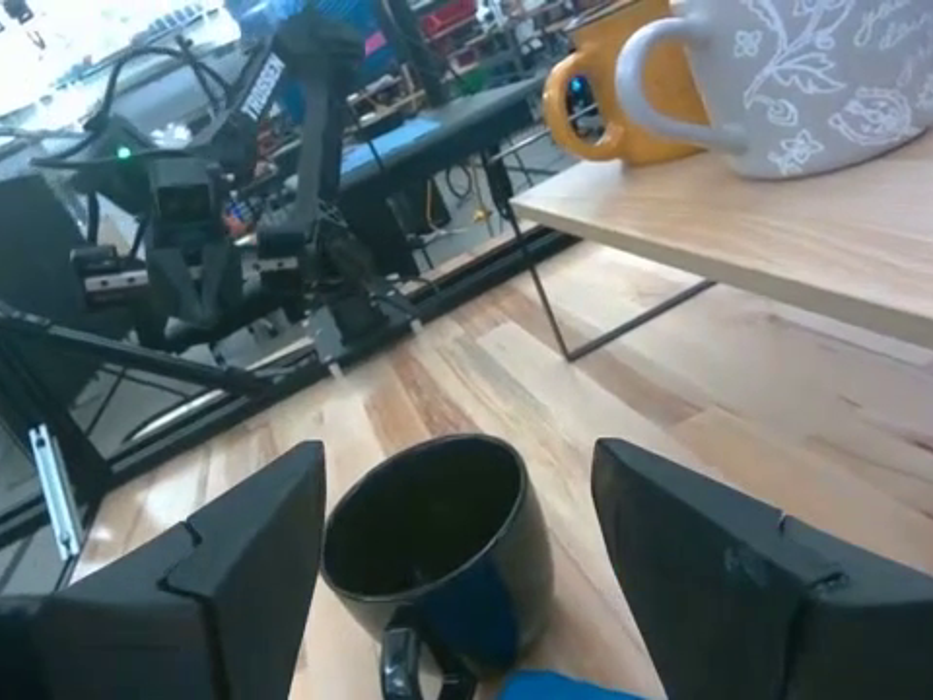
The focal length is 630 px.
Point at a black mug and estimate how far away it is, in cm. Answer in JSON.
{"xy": [438, 555], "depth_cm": 36.0}
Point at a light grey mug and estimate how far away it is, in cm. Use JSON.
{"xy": [821, 70], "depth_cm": 25.6}
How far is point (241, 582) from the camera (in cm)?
6.6
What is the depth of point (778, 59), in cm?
26.1
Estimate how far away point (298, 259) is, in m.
0.560
